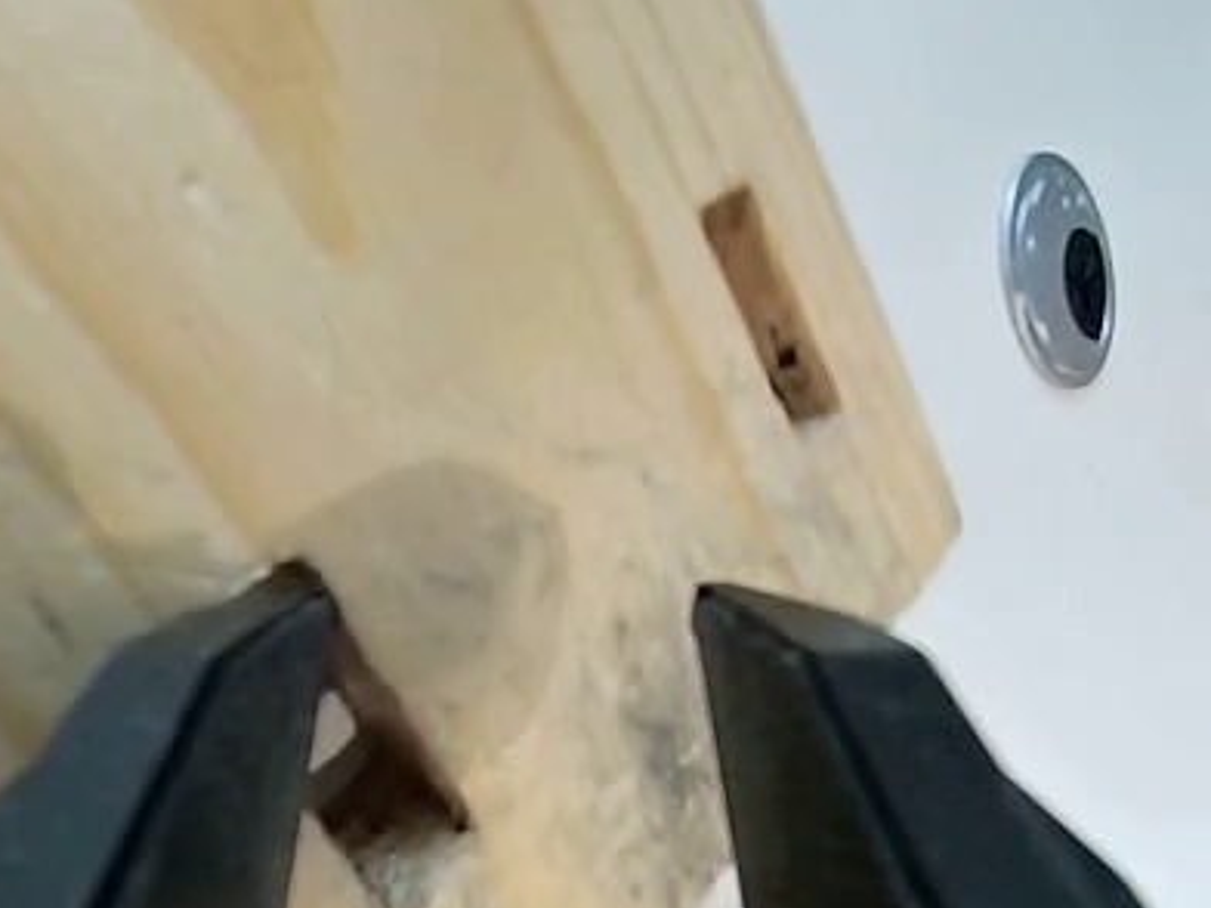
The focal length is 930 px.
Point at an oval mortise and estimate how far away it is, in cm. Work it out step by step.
Pixel: (733, 220)
Edge pixels: (721, 194), (817, 419)
Size in pixels = √((817 - 721)² + (419 - 194)²) = 245 px
Actual size ≈ 3.5 cm
Depth = focal length · actual size / size in pixels = 930 · 3.5 / 245 = 13.3 cm
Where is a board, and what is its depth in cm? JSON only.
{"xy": [75, 211], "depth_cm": 8.4}
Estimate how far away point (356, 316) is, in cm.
10.0
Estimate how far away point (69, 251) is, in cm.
8.4
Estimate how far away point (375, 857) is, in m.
0.10
